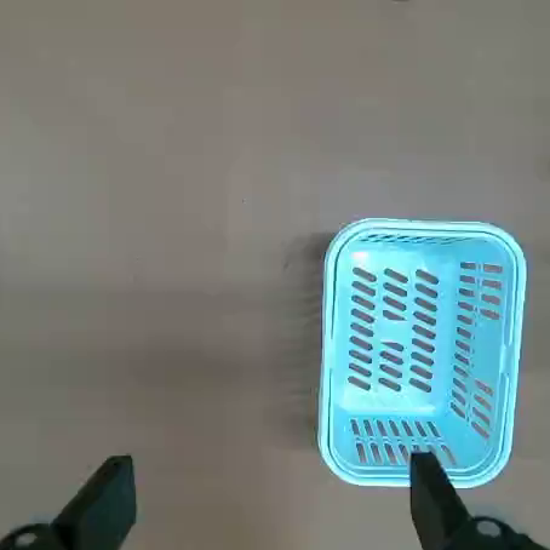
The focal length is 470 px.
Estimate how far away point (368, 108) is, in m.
0.59
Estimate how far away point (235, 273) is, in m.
0.61
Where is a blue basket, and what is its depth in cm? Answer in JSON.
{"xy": [425, 296], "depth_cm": 61.7}
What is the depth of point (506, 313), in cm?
47.7
